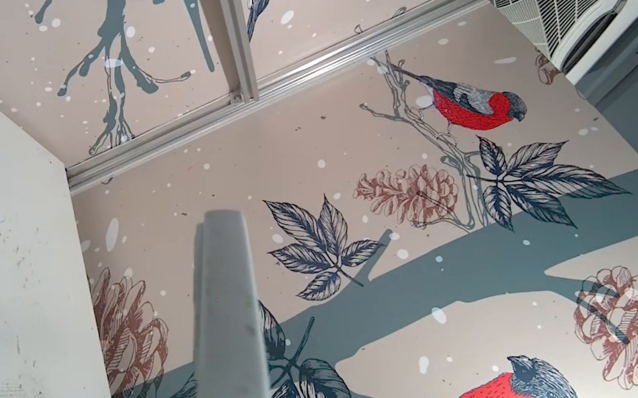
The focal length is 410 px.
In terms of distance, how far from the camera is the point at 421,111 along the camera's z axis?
0.853 metres

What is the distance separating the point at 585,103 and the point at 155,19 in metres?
0.742

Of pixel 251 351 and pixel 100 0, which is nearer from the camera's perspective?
pixel 251 351

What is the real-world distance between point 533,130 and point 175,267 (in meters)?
0.677

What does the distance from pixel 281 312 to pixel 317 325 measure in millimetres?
63

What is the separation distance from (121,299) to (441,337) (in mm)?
559

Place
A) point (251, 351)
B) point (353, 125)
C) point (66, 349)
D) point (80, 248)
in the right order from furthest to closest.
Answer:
point (353, 125) → point (80, 248) → point (66, 349) → point (251, 351)

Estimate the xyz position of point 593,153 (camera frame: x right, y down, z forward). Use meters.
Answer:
(0.431, -0.070, 0.804)

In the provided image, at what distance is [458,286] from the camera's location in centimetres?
73.3

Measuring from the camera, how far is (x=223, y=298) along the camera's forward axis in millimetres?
77

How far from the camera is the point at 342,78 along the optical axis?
2.921 feet

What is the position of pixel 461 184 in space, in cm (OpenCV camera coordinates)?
(23.3, -2.4, 79.4)

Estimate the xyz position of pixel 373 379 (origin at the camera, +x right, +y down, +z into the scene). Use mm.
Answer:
(76, 266, 684)

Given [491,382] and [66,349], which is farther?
[491,382]

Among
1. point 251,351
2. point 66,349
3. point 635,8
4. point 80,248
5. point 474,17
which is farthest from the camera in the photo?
point 635,8

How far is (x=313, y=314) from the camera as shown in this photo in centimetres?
71.6

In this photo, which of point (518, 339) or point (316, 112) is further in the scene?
point (316, 112)

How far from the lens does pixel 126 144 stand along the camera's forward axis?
810 mm

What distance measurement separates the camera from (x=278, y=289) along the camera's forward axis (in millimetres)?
730

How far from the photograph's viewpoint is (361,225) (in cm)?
77.0

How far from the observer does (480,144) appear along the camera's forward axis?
0.822 meters

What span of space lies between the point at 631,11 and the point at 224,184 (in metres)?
2.100

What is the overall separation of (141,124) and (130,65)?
15.0 centimetres
